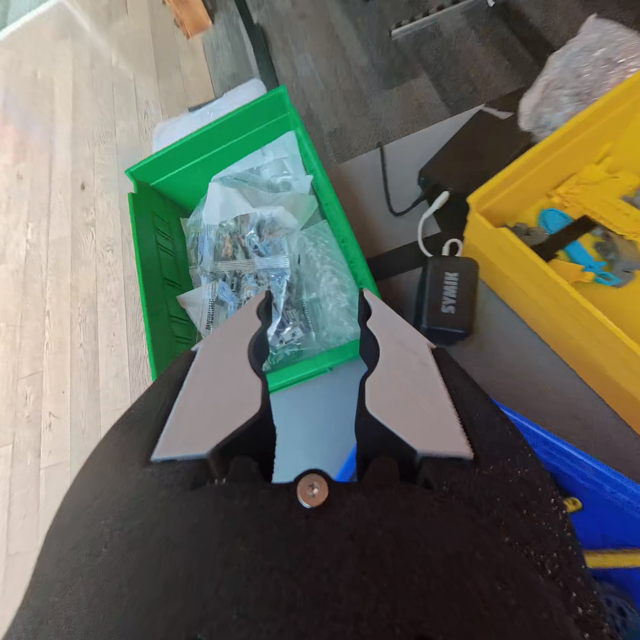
Between the spot at x=33, y=76 and the spot at x=115, y=348, the one closer to the camera is the spot at x=115, y=348.
In the comparison between the spot at x=449, y=31 and the spot at x=247, y=66, the closer to the camera is the spot at x=449, y=31.
The spot at x=388, y=207 sits 0.34 m from the camera.
The camera sees the spot at x=334, y=400 at a depth of 0.30 m.
